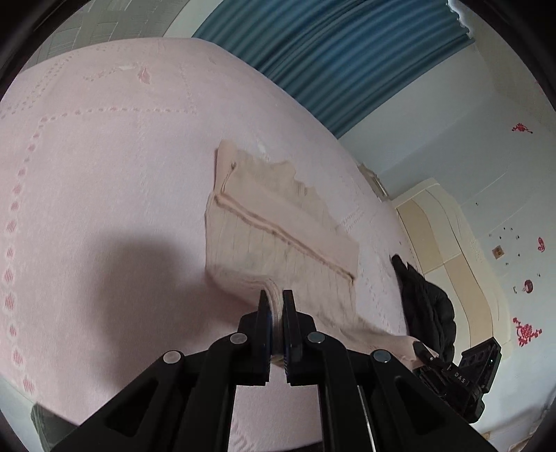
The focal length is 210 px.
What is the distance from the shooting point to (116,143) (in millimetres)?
218

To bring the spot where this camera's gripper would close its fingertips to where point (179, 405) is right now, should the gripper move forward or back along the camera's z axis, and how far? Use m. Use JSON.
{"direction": "back", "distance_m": 0.080}

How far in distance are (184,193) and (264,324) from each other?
0.794 feet

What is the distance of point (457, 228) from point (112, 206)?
189.7cm

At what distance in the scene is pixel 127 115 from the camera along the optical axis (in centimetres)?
24.8

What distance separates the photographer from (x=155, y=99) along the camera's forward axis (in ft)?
1.03

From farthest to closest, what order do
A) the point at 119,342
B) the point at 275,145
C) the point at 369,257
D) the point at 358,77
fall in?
1. the point at 358,77
2. the point at 369,257
3. the point at 275,145
4. the point at 119,342

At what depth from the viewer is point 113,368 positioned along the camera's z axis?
119 millimetres

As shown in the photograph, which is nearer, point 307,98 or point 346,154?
point 346,154

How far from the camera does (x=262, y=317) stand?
93 mm

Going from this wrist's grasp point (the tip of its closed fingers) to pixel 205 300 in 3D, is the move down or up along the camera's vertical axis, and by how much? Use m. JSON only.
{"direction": "down", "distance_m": 0.031}

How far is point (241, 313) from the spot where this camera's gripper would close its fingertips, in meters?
0.13

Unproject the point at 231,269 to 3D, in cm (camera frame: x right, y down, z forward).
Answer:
(-5.3, 3.5, 25.9)

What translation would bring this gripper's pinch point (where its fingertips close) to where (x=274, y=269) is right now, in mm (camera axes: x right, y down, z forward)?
(-1, 7, 178)

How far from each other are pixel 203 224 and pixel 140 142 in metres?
0.17

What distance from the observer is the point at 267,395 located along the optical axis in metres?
0.20

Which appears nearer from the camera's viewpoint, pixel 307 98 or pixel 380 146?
pixel 307 98

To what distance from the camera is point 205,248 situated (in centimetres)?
25.6

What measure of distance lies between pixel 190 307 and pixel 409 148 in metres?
2.66

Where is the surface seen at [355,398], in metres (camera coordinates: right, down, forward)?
(0.024, 0.046, 0.047)

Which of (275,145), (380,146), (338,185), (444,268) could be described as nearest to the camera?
(275,145)

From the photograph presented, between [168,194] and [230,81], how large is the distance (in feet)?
2.22

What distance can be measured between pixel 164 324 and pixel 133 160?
217 mm

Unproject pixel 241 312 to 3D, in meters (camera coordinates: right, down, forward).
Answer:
(-0.040, 0.085, 0.244)

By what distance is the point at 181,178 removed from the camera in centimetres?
27.9

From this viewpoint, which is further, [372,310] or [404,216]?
[404,216]

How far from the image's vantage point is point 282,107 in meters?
0.88
